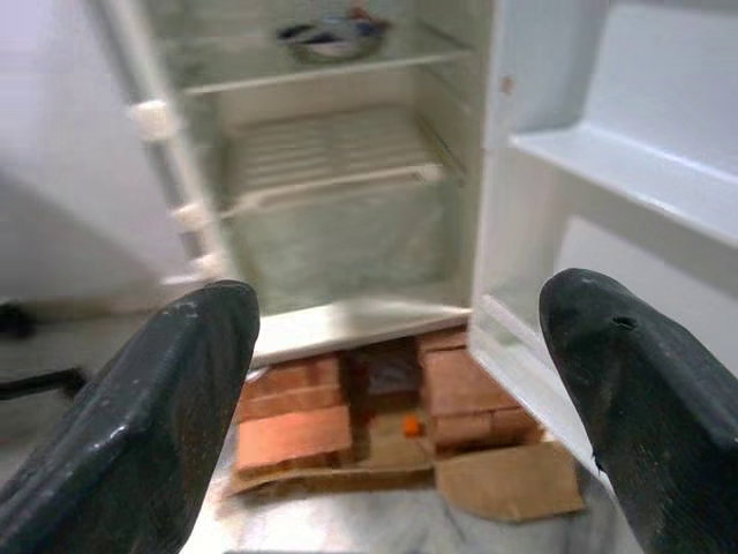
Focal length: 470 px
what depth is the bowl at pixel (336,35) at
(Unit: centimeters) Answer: About 61.6 centimeters
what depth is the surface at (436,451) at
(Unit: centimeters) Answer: About 84.3 centimeters
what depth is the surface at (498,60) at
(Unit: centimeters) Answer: About 43.4 centimeters
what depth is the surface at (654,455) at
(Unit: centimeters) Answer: About 6.7 centimeters
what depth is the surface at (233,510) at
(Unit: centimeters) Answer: About 81.0 centimeters
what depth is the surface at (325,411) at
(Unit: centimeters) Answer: About 87.8 centimeters
